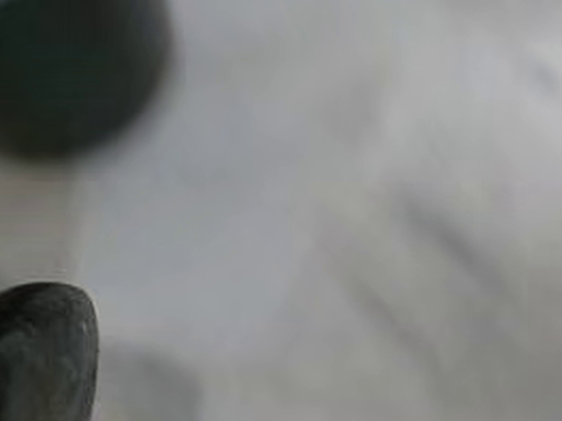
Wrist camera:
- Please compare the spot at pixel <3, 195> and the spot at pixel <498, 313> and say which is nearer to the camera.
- the spot at pixel <498, 313>
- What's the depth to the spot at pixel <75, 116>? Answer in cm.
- 73 cm
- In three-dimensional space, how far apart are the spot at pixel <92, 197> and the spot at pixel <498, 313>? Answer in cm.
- 39 cm
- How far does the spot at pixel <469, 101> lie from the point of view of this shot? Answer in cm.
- 80 cm
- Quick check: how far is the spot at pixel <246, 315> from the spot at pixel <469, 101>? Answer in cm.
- 28 cm
